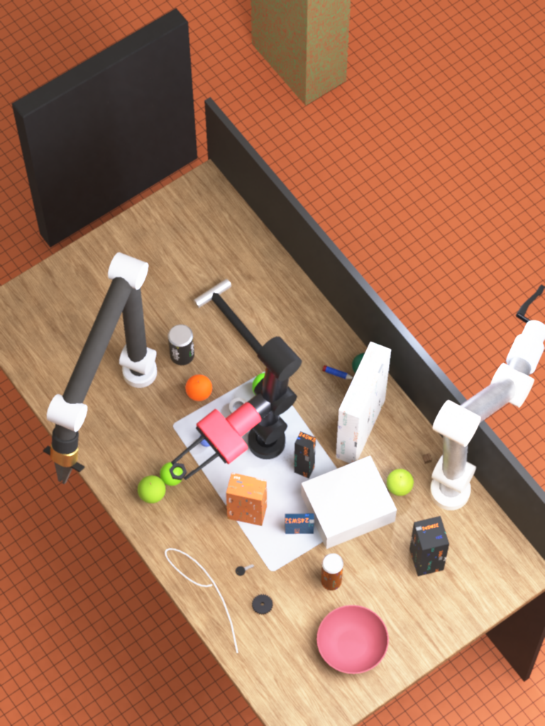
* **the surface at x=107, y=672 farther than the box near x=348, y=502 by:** 0.8 metres.
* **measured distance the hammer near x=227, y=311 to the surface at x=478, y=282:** 1.3 metres.
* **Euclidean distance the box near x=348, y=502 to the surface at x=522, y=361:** 0.6 metres.
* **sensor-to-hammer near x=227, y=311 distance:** 5.4 metres.
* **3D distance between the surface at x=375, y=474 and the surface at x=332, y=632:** 0.4 metres.
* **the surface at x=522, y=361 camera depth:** 4.9 metres.
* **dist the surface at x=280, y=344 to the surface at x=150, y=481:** 0.6 metres.
